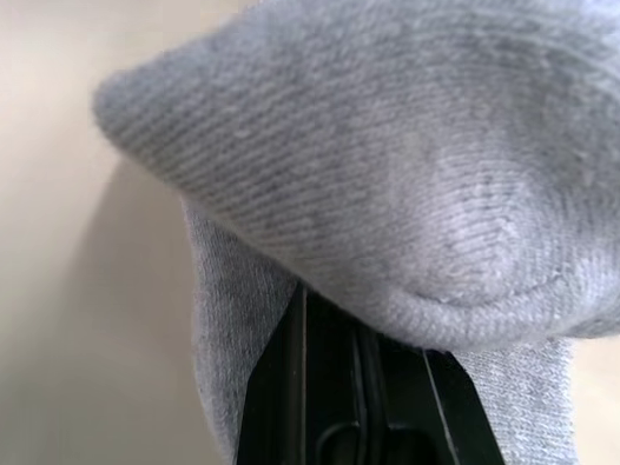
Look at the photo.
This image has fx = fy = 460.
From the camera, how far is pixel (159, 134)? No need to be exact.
5 cm

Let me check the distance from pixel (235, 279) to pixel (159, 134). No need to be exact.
3 cm

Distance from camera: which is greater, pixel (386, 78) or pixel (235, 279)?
pixel (235, 279)

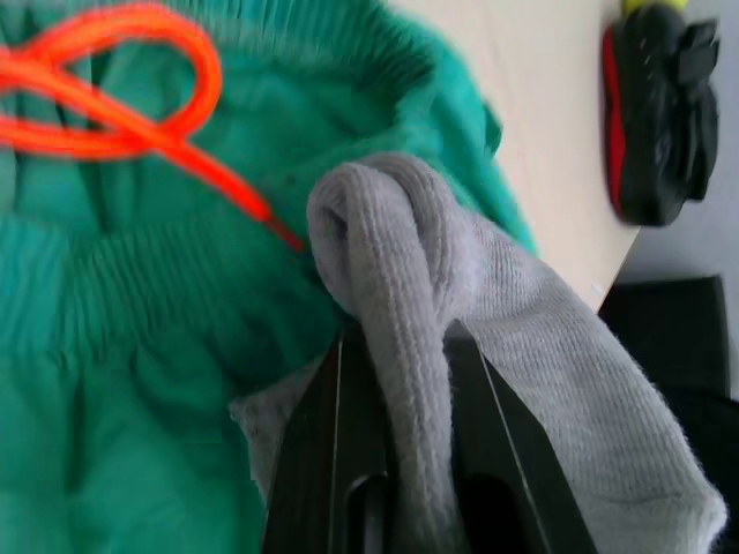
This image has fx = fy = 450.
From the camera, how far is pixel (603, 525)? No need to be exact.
8 cm

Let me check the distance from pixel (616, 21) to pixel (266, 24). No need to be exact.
50 cm

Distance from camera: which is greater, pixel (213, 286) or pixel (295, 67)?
pixel (295, 67)

